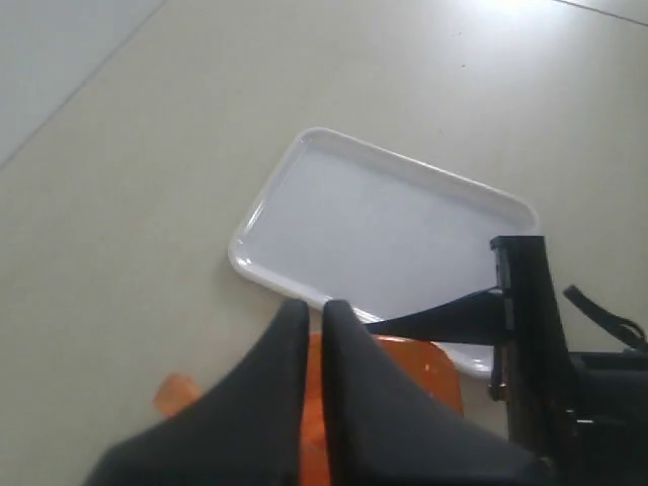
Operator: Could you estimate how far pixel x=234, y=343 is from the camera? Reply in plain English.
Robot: The depth is 0.399 m.
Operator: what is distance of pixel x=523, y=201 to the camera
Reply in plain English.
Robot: Its depth is about 0.484 m.
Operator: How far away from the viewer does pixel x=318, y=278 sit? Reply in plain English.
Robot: Approximately 0.433 m.
